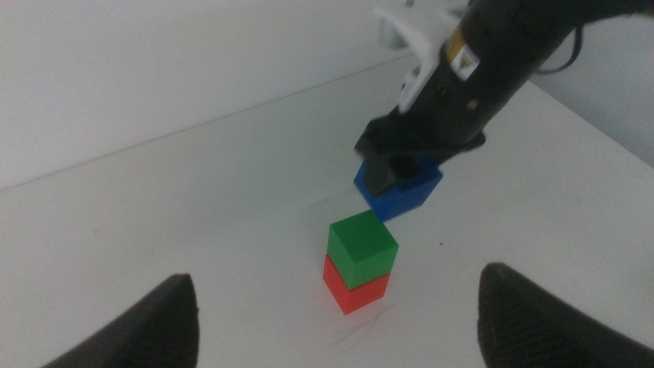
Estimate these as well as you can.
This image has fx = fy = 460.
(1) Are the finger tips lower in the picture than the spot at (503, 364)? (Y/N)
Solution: N.
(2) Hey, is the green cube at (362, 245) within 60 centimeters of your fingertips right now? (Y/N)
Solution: Y.
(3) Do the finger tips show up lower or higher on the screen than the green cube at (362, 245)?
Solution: Lower.
